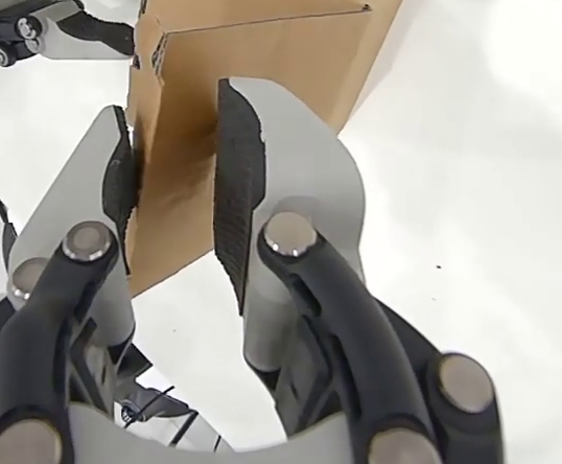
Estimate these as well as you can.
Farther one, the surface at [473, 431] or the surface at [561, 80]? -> The surface at [561, 80]
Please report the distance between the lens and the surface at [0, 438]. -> 5.9 cm
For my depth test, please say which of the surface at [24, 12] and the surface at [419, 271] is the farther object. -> The surface at [419, 271]
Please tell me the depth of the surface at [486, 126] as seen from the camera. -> 23.0 cm
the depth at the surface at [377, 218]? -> 27.6 cm
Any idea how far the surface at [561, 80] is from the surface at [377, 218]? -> 11.0 cm
